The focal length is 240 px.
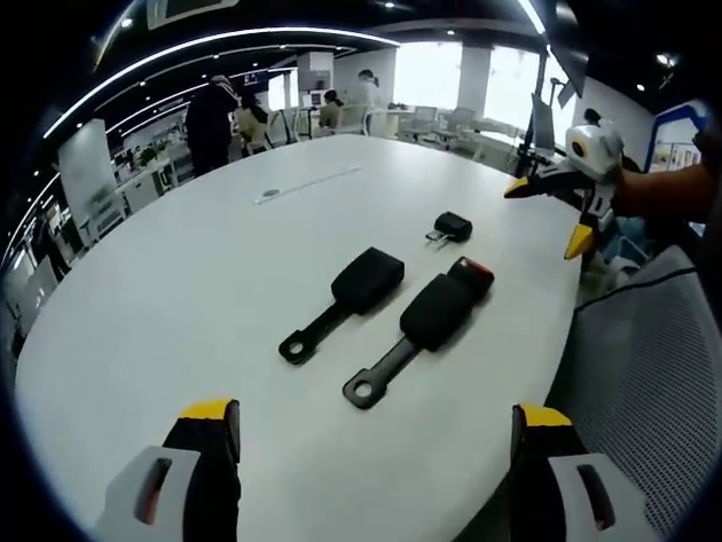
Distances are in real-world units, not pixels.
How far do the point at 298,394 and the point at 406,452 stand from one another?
0.333 ft

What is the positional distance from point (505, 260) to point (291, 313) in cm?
30.3

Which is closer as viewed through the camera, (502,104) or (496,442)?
(496,442)

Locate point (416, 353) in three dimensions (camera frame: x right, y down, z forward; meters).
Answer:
(0.052, 0.077, 0.213)

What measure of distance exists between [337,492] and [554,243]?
510mm

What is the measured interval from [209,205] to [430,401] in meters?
0.573

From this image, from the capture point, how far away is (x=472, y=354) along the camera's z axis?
8.22 inches

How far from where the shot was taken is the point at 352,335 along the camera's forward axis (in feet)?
0.755

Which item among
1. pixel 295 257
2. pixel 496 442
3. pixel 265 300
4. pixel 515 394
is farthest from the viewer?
pixel 295 257

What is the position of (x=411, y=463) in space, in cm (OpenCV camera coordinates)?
(3.7, 14.5, 13.9)

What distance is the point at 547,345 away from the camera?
20.7 cm

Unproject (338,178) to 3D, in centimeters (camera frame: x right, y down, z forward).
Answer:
(-5.3, -21.6, 53.7)

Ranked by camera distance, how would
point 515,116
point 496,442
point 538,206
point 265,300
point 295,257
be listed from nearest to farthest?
point 496,442 < point 265,300 < point 295,257 < point 538,206 < point 515,116

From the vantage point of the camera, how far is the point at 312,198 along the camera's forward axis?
0.453 metres

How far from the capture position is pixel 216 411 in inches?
2.98

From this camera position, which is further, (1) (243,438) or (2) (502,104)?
(2) (502,104)

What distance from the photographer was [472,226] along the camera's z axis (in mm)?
355

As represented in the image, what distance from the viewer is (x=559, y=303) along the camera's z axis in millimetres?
253

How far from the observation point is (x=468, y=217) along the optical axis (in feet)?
1.333

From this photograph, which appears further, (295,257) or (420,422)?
(295,257)

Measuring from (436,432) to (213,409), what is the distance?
16.3 centimetres

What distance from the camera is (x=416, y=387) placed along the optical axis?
0.617ft

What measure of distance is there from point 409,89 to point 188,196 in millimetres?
4472
